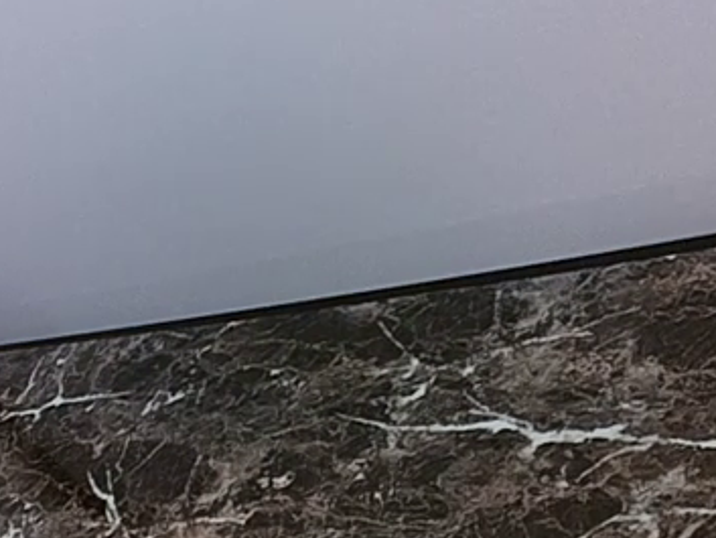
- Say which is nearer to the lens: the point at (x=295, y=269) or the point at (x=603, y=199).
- The point at (x=603, y=199)
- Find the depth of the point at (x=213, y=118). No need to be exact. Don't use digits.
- Five hundred twenty-one millimetres
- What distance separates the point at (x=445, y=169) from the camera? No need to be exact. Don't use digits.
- Five hundred five millimetres
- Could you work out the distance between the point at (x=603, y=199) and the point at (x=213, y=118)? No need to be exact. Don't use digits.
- Three hundred millimetres
